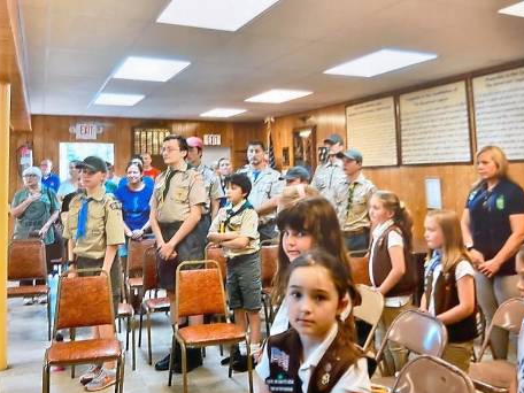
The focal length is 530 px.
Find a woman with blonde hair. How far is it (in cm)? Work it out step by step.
Position in the image: (495, 236)
Opposite edges: (493, 146), (500, 357)
Apparent span = √((500 - 493)² + (357 - 146)²) = 211 px
True span ≈ 163.8 cm
Depth = focal length × true span / apparent span = 530 × 163.8 / 211 = 411.4 cm
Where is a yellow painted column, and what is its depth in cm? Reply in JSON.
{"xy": [0, 225], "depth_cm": 402.1}
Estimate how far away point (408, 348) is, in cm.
445.3
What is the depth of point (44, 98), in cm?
449.7
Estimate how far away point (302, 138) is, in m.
4.54
